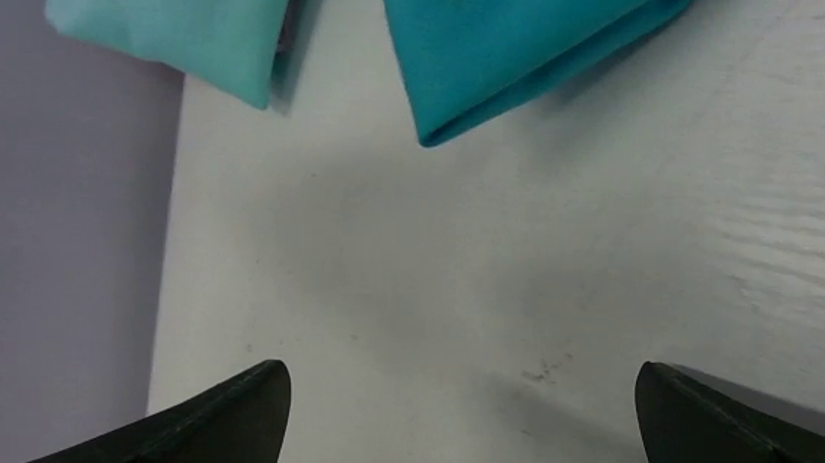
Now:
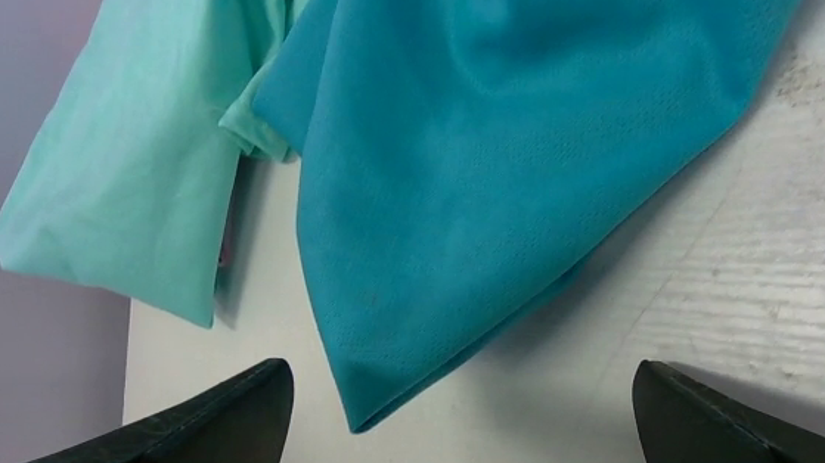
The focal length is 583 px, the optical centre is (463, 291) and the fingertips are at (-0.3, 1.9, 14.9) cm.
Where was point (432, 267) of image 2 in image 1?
out of view
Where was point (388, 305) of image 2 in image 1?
[475, 7]
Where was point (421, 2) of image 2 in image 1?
out of view
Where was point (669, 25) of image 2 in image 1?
out of view
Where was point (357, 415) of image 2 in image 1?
[429, 122]
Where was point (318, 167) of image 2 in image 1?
out of view
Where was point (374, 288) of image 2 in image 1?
out of view
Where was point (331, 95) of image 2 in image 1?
out of view
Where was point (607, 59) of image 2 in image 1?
out of view
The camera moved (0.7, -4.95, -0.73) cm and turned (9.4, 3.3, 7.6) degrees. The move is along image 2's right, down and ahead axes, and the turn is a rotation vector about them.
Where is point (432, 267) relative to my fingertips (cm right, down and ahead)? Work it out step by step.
In image 1: out of view, so can't triangulate
Estimated depth ≈ 15.8 cm
Right of the camera = (x − centre x) × depth ÷ focal length = (432 − 463) × 15.8 ÷ 583 = -0.8 cm
Down from the camera = (y − centre y) × depth ÷ focal length = (267 − 291) × 15.8 ÷ 583 = -0.7 cm
Offset = (right, down, depth) − fingertips = (-0.8, -0.7, 15.8) − (-0.3, 1.9, 14.9) = (-0.5, -2.6, 0.9) cm
Between the fingers? no
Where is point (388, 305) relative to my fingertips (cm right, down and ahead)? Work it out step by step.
In image 1: (475, 7)
Lens distortion: small
Corrected for the turn = (475, 7) rotated by (-9.4, -3.3, -7.6) degrees = (412, 120)
Disparity in y = 120 − 305 = -185 px
Pixels from centre = 120 − 291 = -171 px
Depth = (focal length × move down − pixels from centre × move ahead) ÷ disparity = (583 × (-4.95) − (-171) × (-0.73)) ÷ (-185) = (-2885.85 − 124.83) ÷ (-185) = -3010.68 ÷ (-185) = 16.3 cm
Right of the camera = (x − centre x) × depth ÷ focal length = (388 − 463) × 16.3 ÷ 583 = -2.1 cm
Down from the camera = (y − centre y) × depth ÷ focal length = (305 − 291) × 16.3 ÷ 583 = 0.4 cm
Offset = (right, down, depth) − fingertips = (-2.1, 0.4, 16.3) − (-0.3, 1.9, 14.9) = (-1.8, -1.5, 1.4) cm
Between the fingers? no
